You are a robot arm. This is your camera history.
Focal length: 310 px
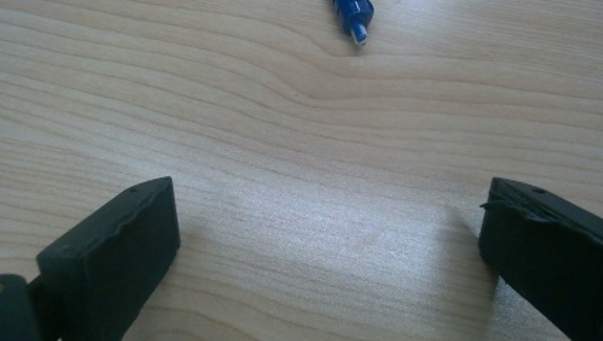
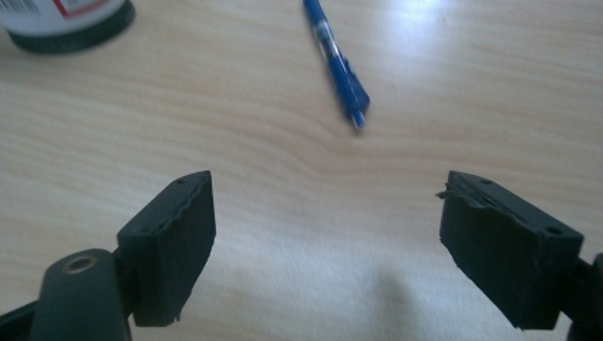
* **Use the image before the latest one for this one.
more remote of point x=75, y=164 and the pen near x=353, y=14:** pen near x=353, y=14
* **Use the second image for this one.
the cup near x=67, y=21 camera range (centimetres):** 19.5
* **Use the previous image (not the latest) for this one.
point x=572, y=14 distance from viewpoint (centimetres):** 14.4
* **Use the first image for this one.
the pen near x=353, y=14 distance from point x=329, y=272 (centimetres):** 10.6
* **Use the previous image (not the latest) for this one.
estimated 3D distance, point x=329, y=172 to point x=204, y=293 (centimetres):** 5.6
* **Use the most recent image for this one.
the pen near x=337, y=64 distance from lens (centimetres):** 18.8
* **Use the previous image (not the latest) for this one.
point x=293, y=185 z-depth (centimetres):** 10.7
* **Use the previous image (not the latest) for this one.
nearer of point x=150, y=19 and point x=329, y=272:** point x=329, y=272
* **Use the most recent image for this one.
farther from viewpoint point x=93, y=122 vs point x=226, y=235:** point x=93, y=122
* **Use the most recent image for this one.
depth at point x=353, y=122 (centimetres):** 17.2
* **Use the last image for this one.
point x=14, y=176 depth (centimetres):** 14.9
